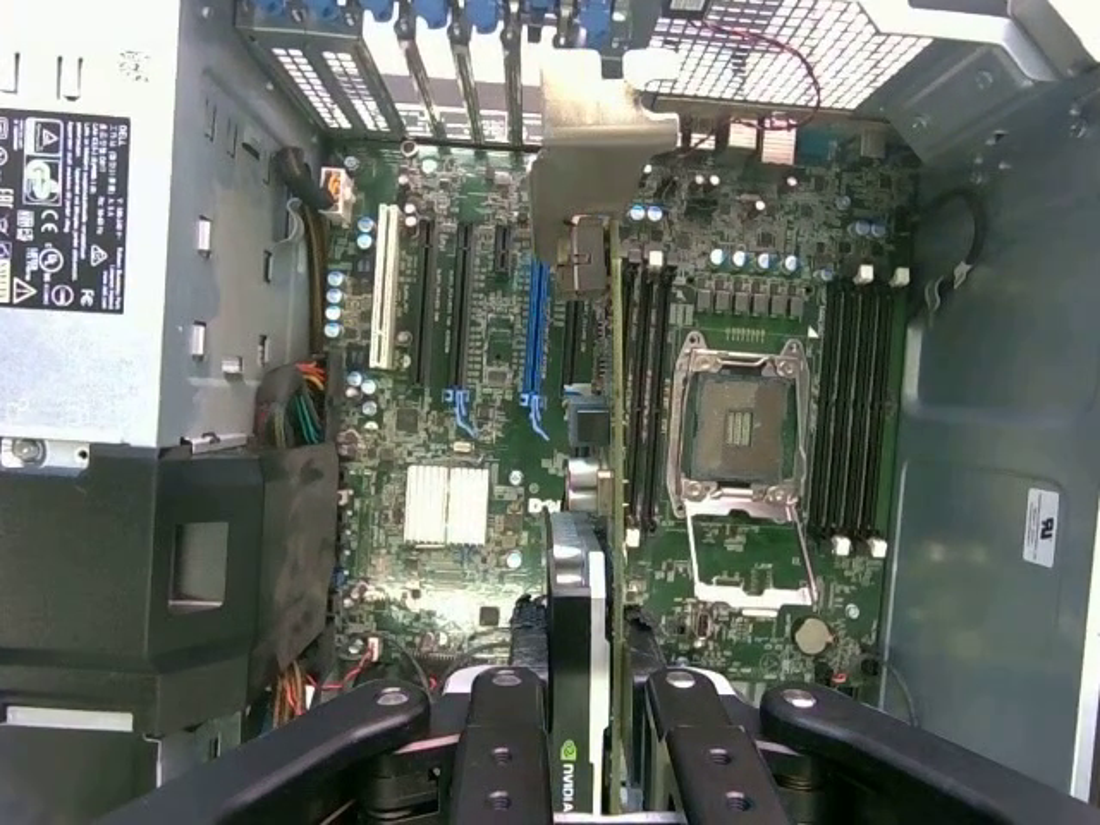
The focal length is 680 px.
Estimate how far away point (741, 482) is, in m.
0.38
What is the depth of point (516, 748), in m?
0.09
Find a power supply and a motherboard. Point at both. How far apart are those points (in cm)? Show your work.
Power supply: pixel (103, 226), depth ≈ 22.1 cm
Motherboard: pixel (449, 518), depth ≈ 37.0 cm
Gap in the image plane ≈ 15.0 cm
Depth gap = 37.0 − 22.1 = 14.9 cm
Straight-line distance = √(gap in the image plane² + depth gap²) = √(15.0² + 14.9²) = 21.1 cm
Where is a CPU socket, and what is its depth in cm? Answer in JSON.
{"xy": [743, 421], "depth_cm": 37.5}
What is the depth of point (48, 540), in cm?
22.3
